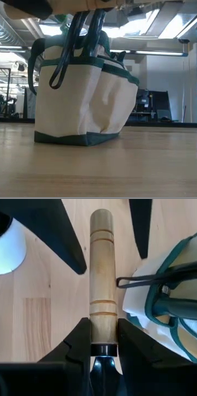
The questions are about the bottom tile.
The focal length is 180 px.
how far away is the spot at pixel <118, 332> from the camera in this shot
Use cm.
9.5 cm
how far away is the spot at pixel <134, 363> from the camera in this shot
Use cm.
7.6 cm
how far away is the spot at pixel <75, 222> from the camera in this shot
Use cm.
25.9 cm
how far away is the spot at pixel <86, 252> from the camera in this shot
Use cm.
25.6 cm
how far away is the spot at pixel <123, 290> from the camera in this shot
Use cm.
25.6 cm
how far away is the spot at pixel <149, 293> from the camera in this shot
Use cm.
15.6 cm
